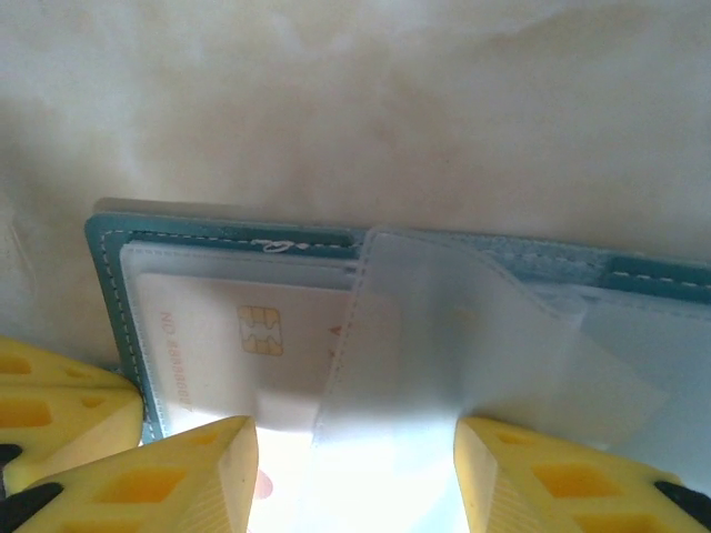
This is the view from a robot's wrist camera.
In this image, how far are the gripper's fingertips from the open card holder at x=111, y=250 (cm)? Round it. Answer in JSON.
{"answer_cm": 7}
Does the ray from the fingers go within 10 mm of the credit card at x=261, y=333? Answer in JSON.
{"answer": false}
